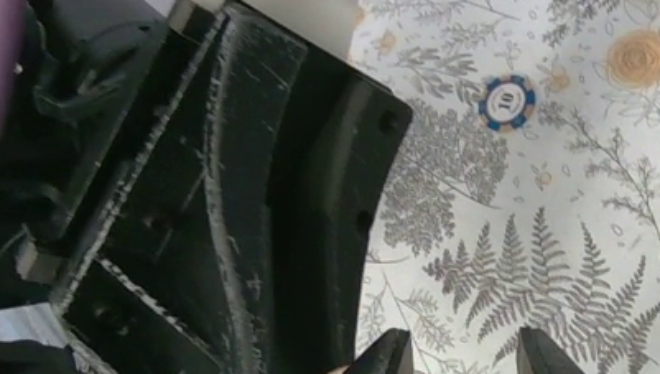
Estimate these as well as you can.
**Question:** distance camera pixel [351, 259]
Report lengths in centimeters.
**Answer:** approximately 21.1 cm

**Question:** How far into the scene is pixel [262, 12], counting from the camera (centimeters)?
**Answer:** approximately 21.7 cm

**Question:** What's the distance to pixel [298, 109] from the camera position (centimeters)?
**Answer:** approximately 21.9 cm

